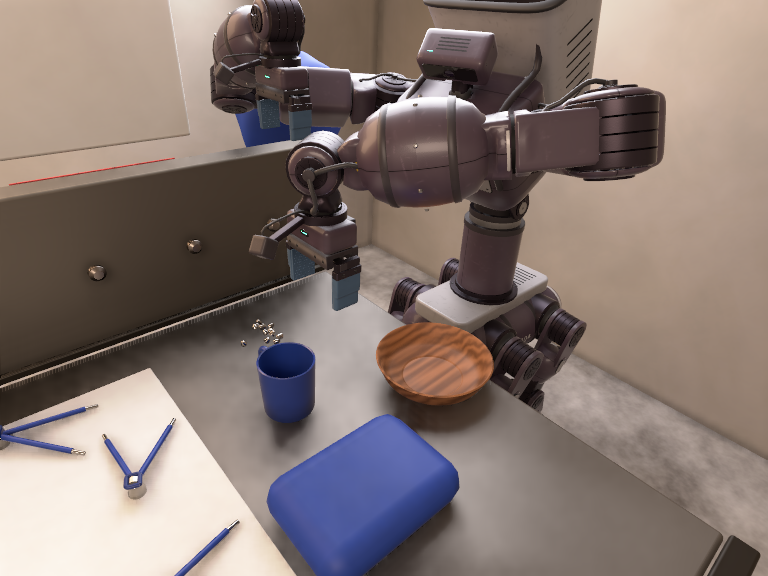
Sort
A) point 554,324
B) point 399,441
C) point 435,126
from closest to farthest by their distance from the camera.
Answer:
point 435,126, point 399,441, point 554,324

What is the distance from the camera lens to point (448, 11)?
3.378 ft

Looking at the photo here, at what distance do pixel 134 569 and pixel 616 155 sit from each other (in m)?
0.71

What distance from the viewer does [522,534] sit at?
61.8 centimetres

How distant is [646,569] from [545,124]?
53.3 centimetres

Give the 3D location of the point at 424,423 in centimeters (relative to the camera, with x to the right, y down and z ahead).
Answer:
(6.4, 21.3, 77.2)

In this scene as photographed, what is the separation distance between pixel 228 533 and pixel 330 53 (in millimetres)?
2210

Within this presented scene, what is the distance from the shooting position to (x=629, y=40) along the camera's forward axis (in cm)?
160.3

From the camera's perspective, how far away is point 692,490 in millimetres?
1575

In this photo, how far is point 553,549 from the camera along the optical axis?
0.60 metres

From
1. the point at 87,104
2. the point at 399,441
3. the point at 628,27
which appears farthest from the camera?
the point at 628,27

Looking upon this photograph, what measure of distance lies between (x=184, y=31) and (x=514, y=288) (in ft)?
5.10

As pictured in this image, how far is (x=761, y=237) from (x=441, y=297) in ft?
3.33

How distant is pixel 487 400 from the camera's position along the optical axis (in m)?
0.82

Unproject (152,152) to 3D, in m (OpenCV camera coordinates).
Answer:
(-0.924, -0.541, 1.961)

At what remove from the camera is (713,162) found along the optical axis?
5.034 ft

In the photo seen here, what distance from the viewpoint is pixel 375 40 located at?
2439 millimetres

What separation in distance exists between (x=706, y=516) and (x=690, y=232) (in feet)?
2.94

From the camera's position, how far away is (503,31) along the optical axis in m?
0.97

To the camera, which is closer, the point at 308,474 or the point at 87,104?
the point at 308,474

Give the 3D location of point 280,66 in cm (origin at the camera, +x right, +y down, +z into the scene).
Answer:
(-17.2, -36.8, 81.6)

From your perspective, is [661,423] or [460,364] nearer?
[460,364]

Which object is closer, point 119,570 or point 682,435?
point 119,570
